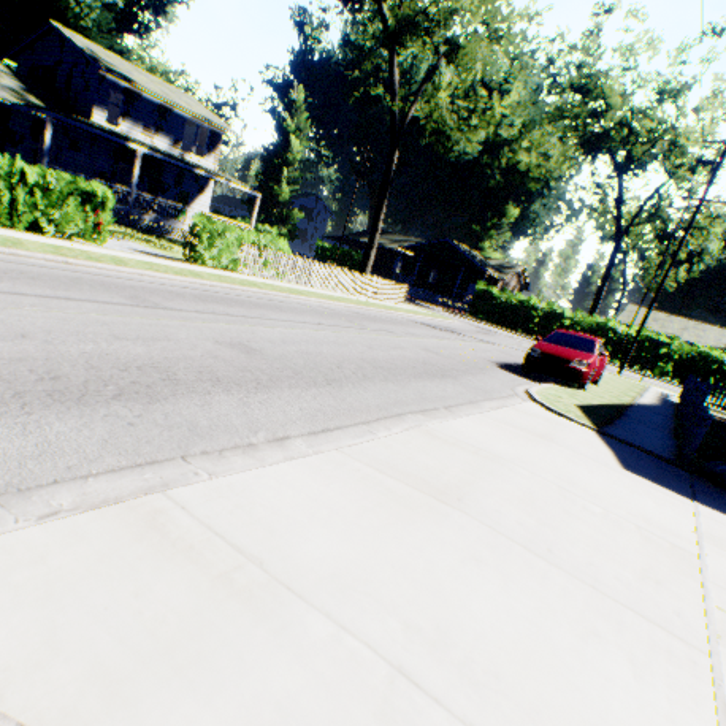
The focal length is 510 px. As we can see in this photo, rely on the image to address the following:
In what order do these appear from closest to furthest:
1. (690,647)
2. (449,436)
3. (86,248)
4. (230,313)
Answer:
(690,647) → (449,436) → (230,313) → (86,248)

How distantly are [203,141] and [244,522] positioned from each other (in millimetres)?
40166

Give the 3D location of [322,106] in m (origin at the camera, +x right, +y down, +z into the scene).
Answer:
(-6.52, -37.84, 79.45)

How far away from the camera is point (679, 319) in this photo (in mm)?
56846

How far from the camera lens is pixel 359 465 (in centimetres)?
480

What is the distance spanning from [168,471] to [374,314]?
61.3 ft

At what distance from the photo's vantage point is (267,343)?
9.17m

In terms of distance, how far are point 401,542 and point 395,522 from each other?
0.30 m

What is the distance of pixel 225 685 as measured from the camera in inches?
76.1

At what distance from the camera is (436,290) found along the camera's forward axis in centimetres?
6205

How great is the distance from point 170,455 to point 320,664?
6.97ft

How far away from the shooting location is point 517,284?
64.6 m

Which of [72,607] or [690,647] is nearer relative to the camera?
[72,607]

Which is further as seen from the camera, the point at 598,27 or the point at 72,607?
the point at 598,27

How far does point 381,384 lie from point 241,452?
4.66m

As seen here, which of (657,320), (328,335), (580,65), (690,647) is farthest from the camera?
(657,320)

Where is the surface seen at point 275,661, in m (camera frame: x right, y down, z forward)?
(-0.40, 1.35, 2.14)

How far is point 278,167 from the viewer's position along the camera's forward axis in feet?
207

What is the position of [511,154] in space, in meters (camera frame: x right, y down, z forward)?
(19.87, -28.23, 75.30)

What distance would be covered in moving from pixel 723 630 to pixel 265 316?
1024 centimetres

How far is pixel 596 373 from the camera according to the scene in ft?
57.4

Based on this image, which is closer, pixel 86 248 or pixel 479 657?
pixel 479 657

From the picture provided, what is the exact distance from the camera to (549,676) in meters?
2.72
